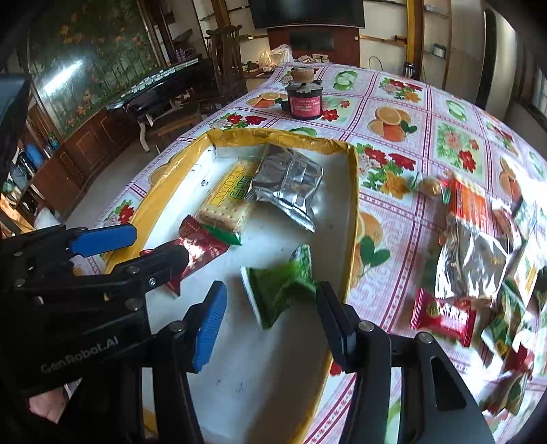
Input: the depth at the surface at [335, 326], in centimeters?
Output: Close to 8 centimeters.
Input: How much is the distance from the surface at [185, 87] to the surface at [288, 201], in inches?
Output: Best guess: 65 inches.
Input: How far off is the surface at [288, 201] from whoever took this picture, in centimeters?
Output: Its depth is about 17 centimeters.
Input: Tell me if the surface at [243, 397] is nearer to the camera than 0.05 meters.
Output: no
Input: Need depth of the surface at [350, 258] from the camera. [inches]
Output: About 5 inches.
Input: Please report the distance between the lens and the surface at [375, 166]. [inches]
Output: About 9 inches.
